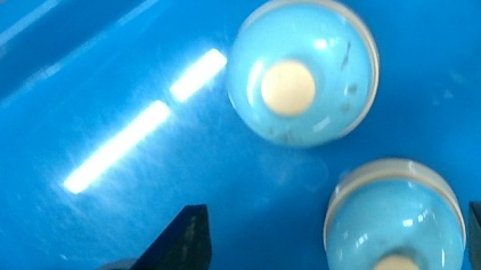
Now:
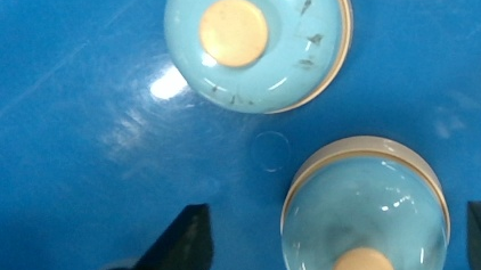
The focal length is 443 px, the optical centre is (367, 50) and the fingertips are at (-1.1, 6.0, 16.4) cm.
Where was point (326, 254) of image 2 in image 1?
[365, 261]
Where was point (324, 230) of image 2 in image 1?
[363, 241]
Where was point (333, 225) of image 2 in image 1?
[370, 237]
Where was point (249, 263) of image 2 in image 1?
[297, 268]
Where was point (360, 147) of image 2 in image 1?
[388, 170]
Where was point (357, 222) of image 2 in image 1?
[389, 234]
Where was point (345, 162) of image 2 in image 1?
[377, 184]
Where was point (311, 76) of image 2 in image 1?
[349, 117]
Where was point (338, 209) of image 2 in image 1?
[373, 224]
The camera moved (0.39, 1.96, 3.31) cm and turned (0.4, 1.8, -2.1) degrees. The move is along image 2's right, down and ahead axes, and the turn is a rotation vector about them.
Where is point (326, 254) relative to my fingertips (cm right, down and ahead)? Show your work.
In image 1: (365, 261)
Lens distortion: small
With the camera's turn undone = (365, 261) rotated by (-0.4, -1.8, 2.1) degrees = (343, 265)
Shift in x = 343 − 326 = 17 px
Pixels from centre = 343 − 367 = -24 px
Depth = (focal length × move right − pixels from centre × move ahead) / shift = (443 × 0.39 − (-24) × 3.31) / 17 = (172.77 − (-79.44)) / 17 = 252.21 / 17 = 14.8 cm
Right of the camera = (x − centre x) × depth / focal length = (326 − 367) × 14.8 / 443 = -1.4 cm
Down from the camera = (y − centre y) × depth / focal length = (254 − 50) × 14.8 / 443 = 6.8 cm
Offset = (right, down, depth) − fingertips = (-1.4, 6.8, 14.8) − (-1.1, 6.0, 16.4) = (-0.3, 0.8, -1.6) cm
Between the fingers? yes
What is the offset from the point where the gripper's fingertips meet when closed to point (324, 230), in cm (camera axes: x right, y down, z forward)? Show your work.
In image 1: (363, 241)
Lens distortion: small
With the camera's turn undone = (363, 241) rotated by (-0.4, -1.8, 2.1) degrees = (342, 244)
Shift in x = 342 − 324 = 18 px
Pixels from centre = 342 − 367 = -25 px
Depth = (focal length × move right − pixels from centre × move ahead) / shift = (443 × 0.39 − (-25) × 3.31) / 18 = (172.77 − (-82.75)) / 18 = 255.52 / 18 = 14.2 cm
Right of the camera = (x − centre x) × depth / focal length = (324 − 367) × 14.2 / 443 = -1.4 cm
Down from the camera = (y − centre y) × depth / focal length = (230 − 50) × 14.2 / 443 = 5.8 cm
Offset = (right, down, depth) − fingertips = (-1.4, 5.8, 14.2) − (-1.1, 6.0, 16.4) = (-0.3, -0.2, -2.2) cm
Between the fingers? yes
